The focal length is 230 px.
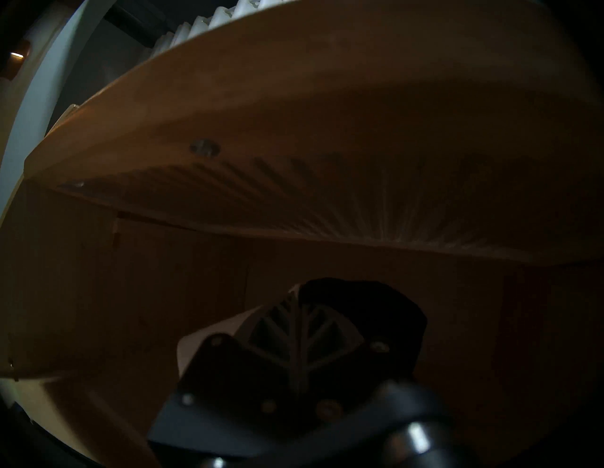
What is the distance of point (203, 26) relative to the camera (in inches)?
59.79

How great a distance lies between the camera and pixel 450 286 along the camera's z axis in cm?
27.2

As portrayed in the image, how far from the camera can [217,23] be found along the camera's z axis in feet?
4.674

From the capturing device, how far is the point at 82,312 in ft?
0.535

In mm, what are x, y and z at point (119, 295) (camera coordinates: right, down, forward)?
(-171, 61, 198)

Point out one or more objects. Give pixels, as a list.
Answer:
- black sock [375, 300]

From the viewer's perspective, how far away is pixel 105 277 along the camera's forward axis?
0.607 feet

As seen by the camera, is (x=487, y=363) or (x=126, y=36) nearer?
(x=487, y=363)

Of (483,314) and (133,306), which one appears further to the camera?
(483,314)

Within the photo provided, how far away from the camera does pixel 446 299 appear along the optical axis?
0.273m

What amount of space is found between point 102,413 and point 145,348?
112mm

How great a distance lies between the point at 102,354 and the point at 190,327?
0.116 m

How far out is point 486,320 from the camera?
25.1 cm

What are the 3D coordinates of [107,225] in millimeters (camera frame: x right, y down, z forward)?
(-172, -6, 185)

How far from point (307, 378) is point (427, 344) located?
0.290 meters

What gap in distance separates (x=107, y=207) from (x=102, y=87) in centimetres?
247.7

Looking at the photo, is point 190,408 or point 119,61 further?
point 119,61

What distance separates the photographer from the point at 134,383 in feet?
0.529
